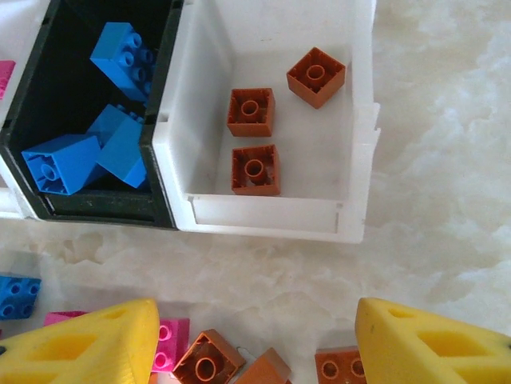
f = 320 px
After turning this image 90 degrees to the right, is the pink brick located at (174,330) in the top or bottom half?
Top.

If this photo were printed on thin paper and held up to a light, would the pink brick located at (174,330) look to the right or left of the orange-brown lego located at (318,75) when seen from the front?
Left.

Which side should I shove the blue brick located at (121,55) from, left or right, so it slides out of the frame across the more distant side edge?
Left.

Would a leftward swipe starting at the blue brick located at (121,55), as seen by the camera, head toward the orange-brown lego located at (318,75)?
No.

A scanner reads this picture one horizontal line at a time, beginning with the top line. Which of the pink brick located at (174,330) or the blue brick located at (121,55) does it reach first?
The blue brick.

In pixel coordinates where y counts downward from the top row, which of the pink brick located at (174,330) or the orange-brown lego located at (318,75) has the smaller y value?
The orange-brown lego.

